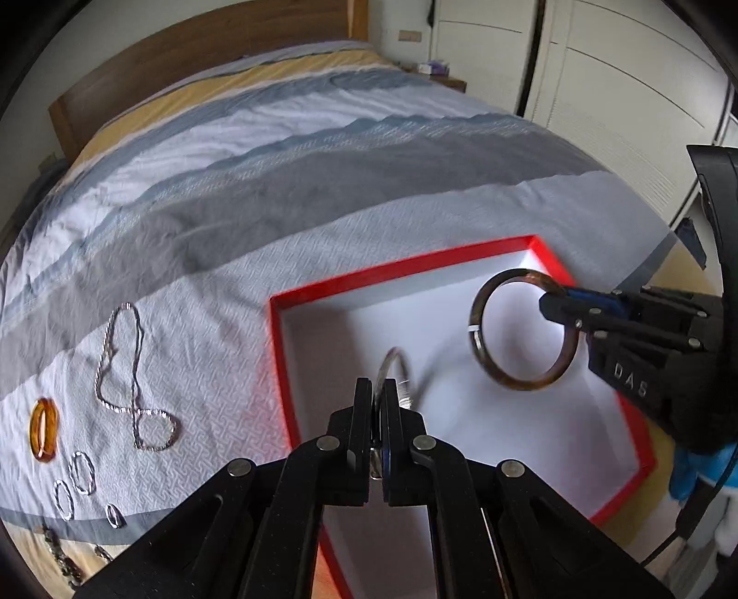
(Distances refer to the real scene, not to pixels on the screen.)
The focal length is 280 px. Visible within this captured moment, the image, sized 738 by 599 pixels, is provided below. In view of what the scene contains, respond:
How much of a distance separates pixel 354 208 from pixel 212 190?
0.646ft

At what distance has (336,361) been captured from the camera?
180 mm

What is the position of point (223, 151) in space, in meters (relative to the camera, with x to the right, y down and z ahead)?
(-0.255, -0.274, 0.371)

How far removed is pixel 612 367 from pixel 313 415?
15.7cm

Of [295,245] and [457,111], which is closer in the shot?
[295,245]

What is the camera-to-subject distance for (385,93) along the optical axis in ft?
1.904

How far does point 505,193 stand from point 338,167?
20.2cm

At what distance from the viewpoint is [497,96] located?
1.104 m

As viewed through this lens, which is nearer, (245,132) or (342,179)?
(342,179)

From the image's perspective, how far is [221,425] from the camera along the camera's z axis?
153 millimetres

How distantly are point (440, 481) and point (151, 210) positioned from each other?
426mm

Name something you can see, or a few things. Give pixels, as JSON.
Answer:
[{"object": "amber ring", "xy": [44, 428]}, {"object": "thin silver bangle", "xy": [392, 363]}, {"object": "silver chain", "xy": [134, 368]}]

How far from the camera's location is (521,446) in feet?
0.499

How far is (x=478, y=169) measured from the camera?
316mm

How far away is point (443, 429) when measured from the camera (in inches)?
6.31

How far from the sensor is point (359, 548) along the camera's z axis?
119mm

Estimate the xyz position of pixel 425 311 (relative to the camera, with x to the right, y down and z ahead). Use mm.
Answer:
(36, -2, 203)

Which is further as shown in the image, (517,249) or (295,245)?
(295,245)
